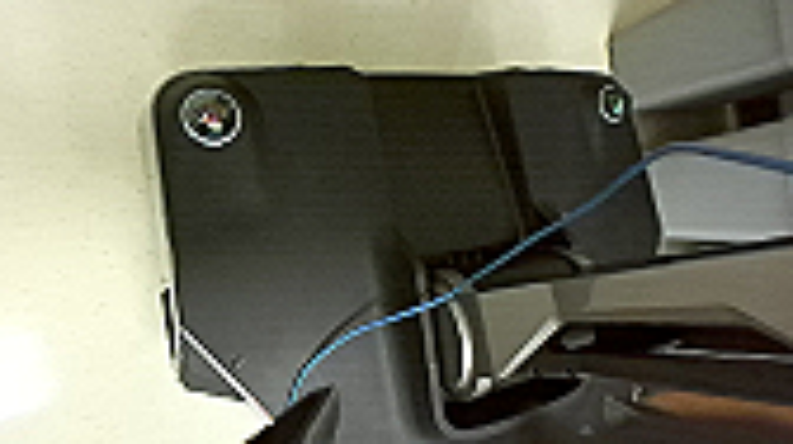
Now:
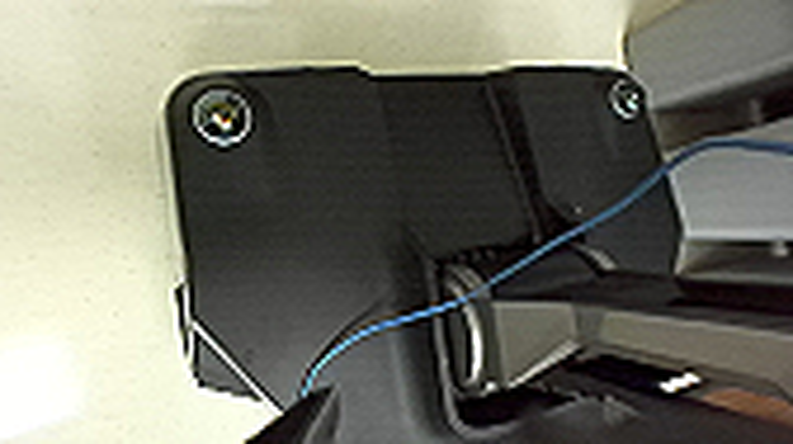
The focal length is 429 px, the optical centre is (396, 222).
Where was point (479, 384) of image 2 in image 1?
[469, 386]
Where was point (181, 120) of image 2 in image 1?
[168, 118]
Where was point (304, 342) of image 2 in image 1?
[294, 346]
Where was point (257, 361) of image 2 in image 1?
[247, 366]
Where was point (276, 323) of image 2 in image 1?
[265, 326]
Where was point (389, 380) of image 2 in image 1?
[379, 382]
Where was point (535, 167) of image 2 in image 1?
[524, 170]
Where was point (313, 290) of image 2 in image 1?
[304, 293]
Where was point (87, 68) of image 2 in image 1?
[63, 56]
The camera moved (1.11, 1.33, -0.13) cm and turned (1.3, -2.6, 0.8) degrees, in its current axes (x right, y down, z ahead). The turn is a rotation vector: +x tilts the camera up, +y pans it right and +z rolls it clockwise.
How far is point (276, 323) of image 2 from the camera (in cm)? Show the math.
Same point in image 1: (265, 326)
Lens distortion: small
Corrected for the turn = (265, 326) rotated by (-1.3, 2.6, -0.8) degrees = (287, 337)
Shift in y = 337 - 323 = 14 px
Pixels from centre = 337 - 222 = 115 px
Depth = (focal length · move down - pixels from centre · move ahead) / shift = (429 · 1.33 - 115 · (-0.13)) / 14 = (570.57 - (-14.95)) / 14 = 585.52 / 14 = 41.8 cm
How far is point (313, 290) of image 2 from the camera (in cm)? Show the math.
Same point in image 1: (304, 293)
Lens distortion: small
Corrected for the turn = (304, 293) rotated by (-1.3, 2.6, -0.8) degrees = (325, 304)
Shift in y = 304 - 290 = 14 px
Pixels from centre = 304 - 222 = 82 px
Depth = (focal length · move down - pixels from centre · move ahead) / shift = (429 · 1.33 - 82 · (-0.13)) / 14 = (570.57 - (-10.66)) / 14 = 581.23 / 14 = 41.5 cm
